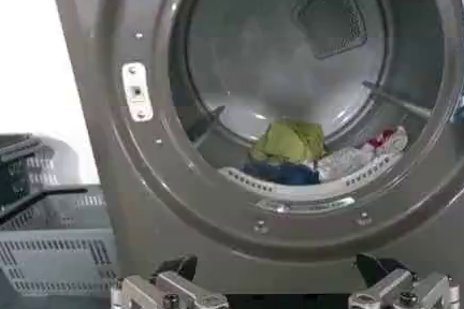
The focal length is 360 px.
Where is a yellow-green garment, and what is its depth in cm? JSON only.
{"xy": [292, 141], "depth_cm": 11.4}
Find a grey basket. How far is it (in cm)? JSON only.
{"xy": [46, 238], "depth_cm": 8.9}
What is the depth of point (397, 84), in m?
0.107
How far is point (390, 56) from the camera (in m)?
0.111
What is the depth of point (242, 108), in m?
0.122
